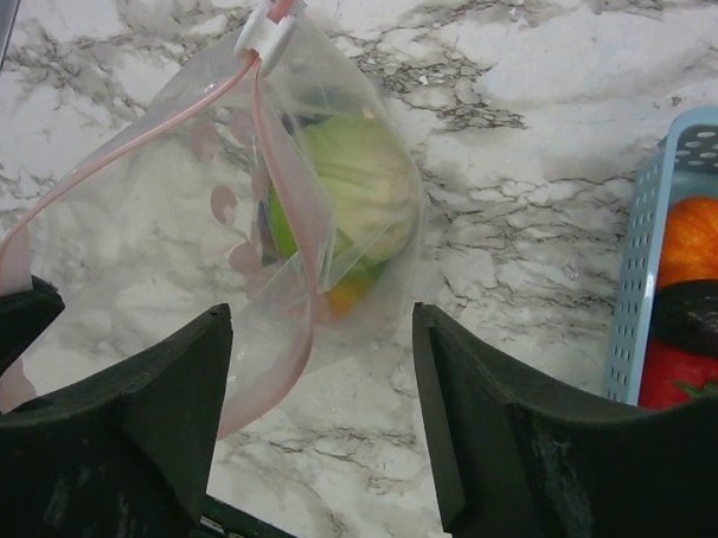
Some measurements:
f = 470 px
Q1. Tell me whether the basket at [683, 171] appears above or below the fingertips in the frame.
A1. Above.

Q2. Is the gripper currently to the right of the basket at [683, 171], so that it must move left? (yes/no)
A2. No.

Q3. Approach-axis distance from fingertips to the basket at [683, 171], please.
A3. 174 mm.

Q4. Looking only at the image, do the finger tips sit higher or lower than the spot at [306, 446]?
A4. Higher.

